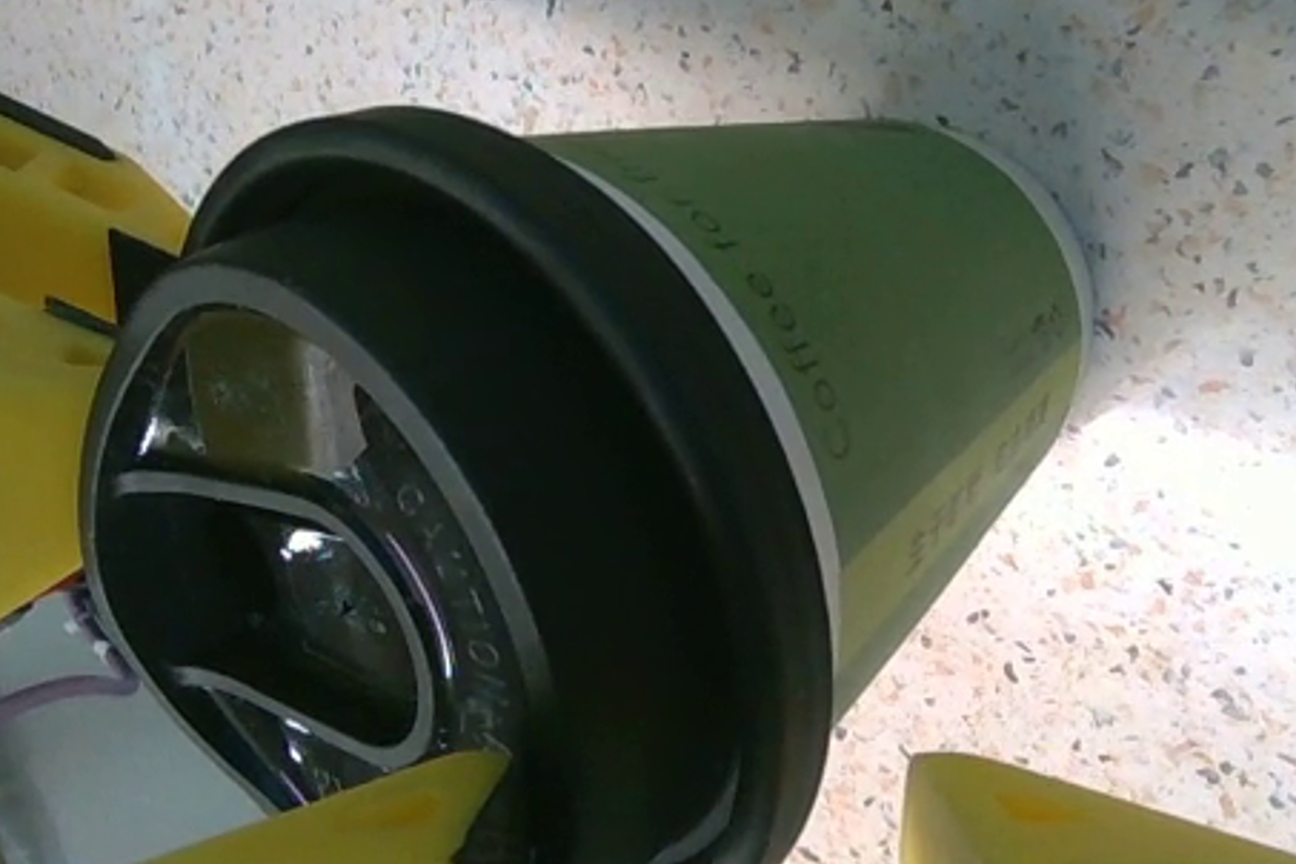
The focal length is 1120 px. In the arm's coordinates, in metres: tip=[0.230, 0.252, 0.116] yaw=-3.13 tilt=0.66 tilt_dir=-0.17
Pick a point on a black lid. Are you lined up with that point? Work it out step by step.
Black lid: pixel (550, 499)
Where the gripper would land if lowered vertically: (713, 805)
Error right in the picture ≈ -0.008 m
Error up in the picture ≈ 0.028 m
Picture right, in the arm's axes = (cos(yaw), sin(yaw)) = (cos(-3.13), sin(-3.13)) = (-1.000, -0.012)
Picture up, in the arm's axes = (-sin(yaw), cos(yaw)) = (0.012, -1.000)
Move = error right × picture right + error up × picture up = -0.008 × (-1.000, -0.012) + 0.028 × (0.012, -1.000) = (0.008, -0.028) m
Goal = tip + move = (0.230, 0.252) + (0.008, -0.028) = (0.238, 0.224) m
Distance to move = √(0.008² + (-0.028)²) = 0.029 m
Lined up (within 0.02 m)? 0.029 ≥ 0.02, so no
